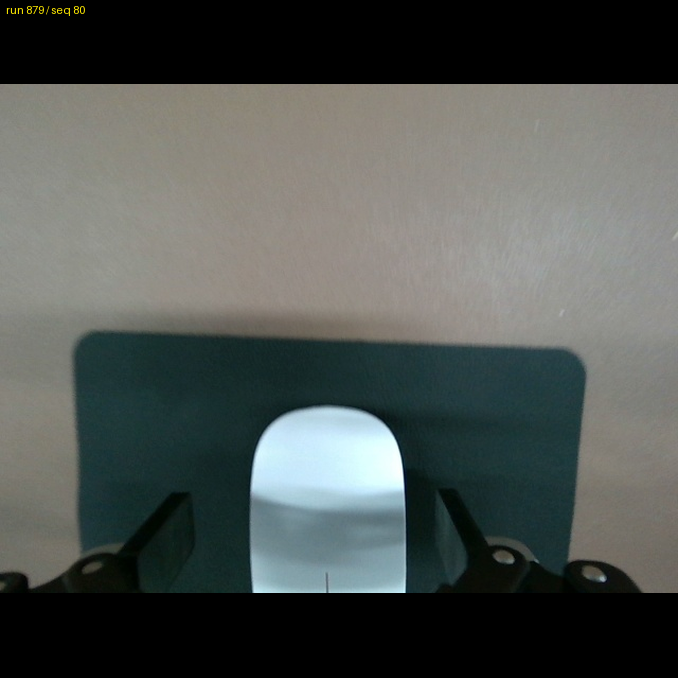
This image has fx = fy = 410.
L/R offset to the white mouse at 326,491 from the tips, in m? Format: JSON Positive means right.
{"right_m": 0.005}
